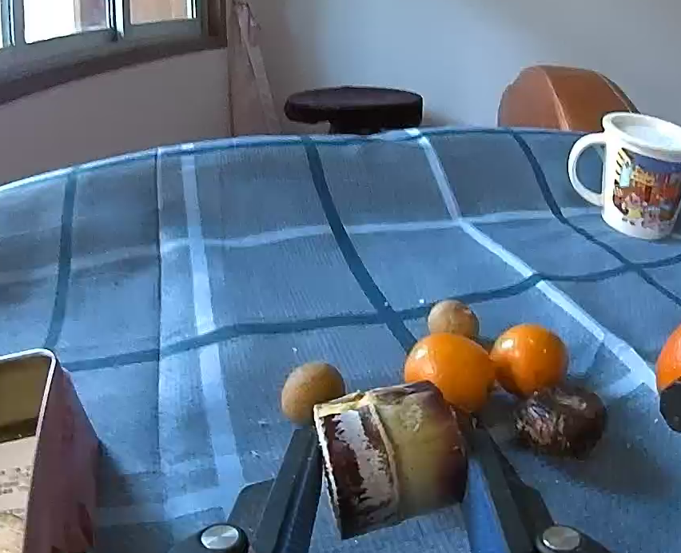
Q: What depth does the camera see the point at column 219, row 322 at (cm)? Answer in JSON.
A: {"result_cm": 26.8}
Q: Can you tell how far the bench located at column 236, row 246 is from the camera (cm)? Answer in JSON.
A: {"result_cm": 33.6}
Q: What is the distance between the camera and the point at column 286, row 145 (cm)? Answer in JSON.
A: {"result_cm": 40.8}
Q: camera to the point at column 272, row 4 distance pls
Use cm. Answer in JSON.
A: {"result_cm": 233.3}
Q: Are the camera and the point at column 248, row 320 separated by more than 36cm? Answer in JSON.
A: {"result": false}
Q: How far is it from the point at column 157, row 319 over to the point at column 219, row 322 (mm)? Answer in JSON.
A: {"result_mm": 43}
